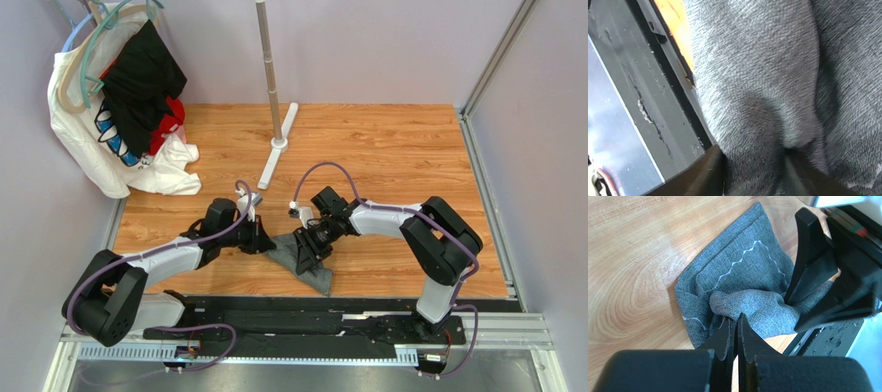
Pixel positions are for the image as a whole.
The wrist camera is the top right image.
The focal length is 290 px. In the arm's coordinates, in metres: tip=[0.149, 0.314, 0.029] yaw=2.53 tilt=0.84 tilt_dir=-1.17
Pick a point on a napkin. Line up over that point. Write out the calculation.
Napkin: pixel (757, 165)
Spot straight below the gripper: (782, 135)
Gap right in the picture ≈ 0.018 m, ignoring height (the point only appears left of the landing spot because of the viewpoint)
Gap up in the picture ≈ 0.009 m, ignoring height (the point only appears below the landing spot because of the viewpoint)
Picture right, in the arm's axes = (cos(yaw), sin(yaw)) = (cos(2.53), sin(2.53)) = (-0.819, 0.574)
Picture up, in the arm's axes = (-sin(yaw), cos(yaw)) = (-0.574, -0.819)
Move = gap right * picture right + gap up * picture up = 0.018 * (-0.819, 0.574) + 0.009 * (-0.574, -0.819) = (-0.020, 0.003) m
Goal = tip + move = (0.149, 0.314) + (-0.020, 0.003) = (0.129, 0.317) m
Distance to move = sqrt((-0.020)^2 + 0.003^2) = 0.02022 m
Lined up already (within 0.02 m)? 0.02022 >= 0.02, so no
